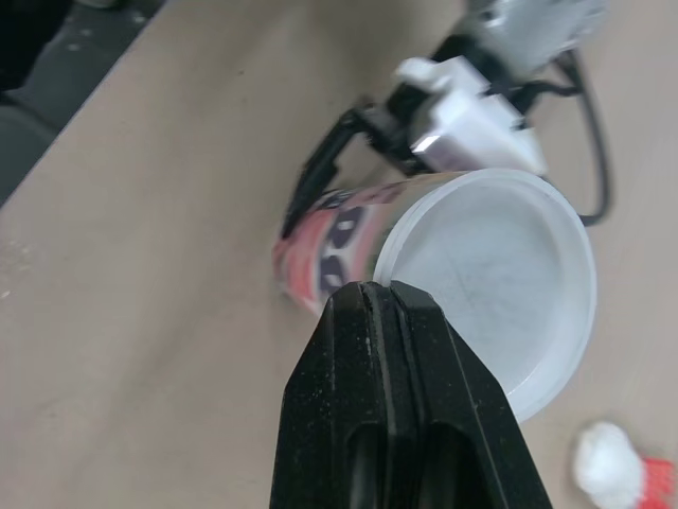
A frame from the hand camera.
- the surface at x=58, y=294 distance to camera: 21.2cm
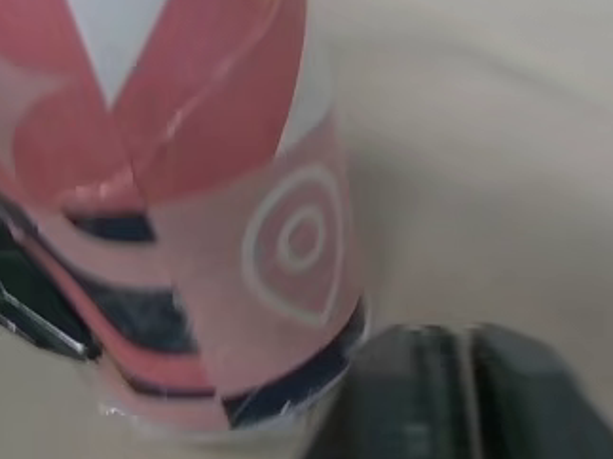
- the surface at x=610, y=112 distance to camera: 20.4cm
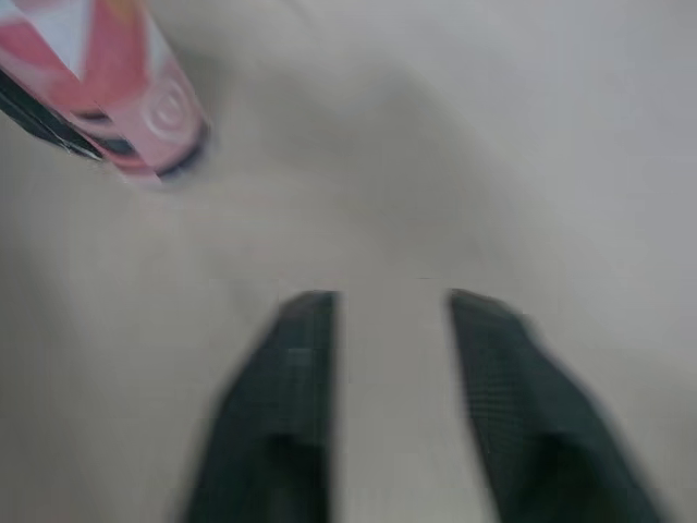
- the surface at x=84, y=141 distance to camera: 20.9cm
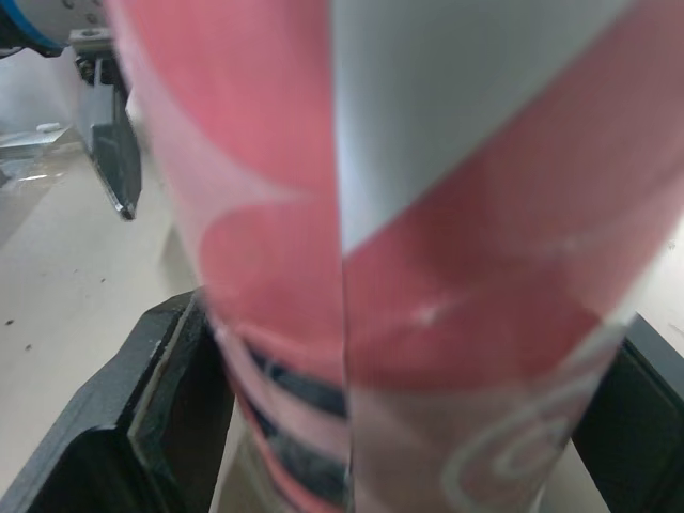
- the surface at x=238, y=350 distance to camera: 6.5cm
